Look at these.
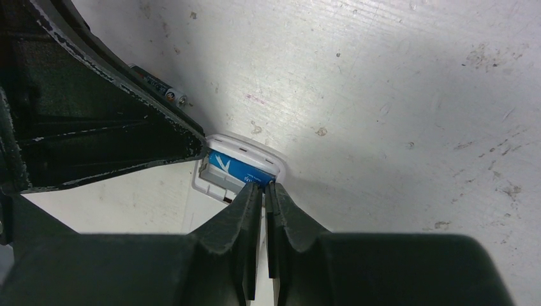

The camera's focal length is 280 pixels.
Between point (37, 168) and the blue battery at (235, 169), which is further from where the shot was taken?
the blue battery at (235, 169)
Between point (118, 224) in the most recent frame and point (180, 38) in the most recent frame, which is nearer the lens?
point (180, 38) in the most recent frame
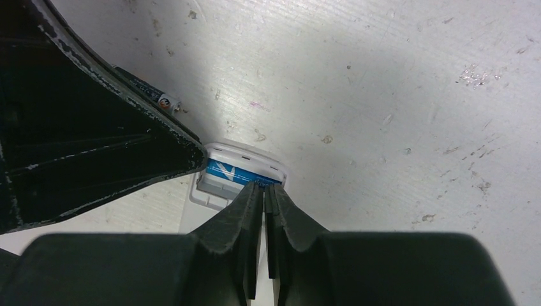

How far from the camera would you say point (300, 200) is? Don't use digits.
one hundred sixty-eight millimetres
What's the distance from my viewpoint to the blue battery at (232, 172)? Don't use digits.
one hundred fifty-two millimetres
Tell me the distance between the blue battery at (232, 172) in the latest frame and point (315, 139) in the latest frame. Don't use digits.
forty-nine millimetres
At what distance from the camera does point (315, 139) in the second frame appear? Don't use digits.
one hundred fifty-three millimetres
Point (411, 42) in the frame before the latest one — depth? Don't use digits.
one hundred twenty millimetres
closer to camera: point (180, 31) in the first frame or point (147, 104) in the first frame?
point (147, 104) in the first frame
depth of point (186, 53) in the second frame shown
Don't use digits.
one hundred forty-four millimetres
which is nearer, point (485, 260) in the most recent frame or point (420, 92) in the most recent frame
point (485, 260) in the most recent frame
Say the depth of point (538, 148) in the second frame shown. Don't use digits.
one hundred forty-one millimetres
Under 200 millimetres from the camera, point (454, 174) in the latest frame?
yes
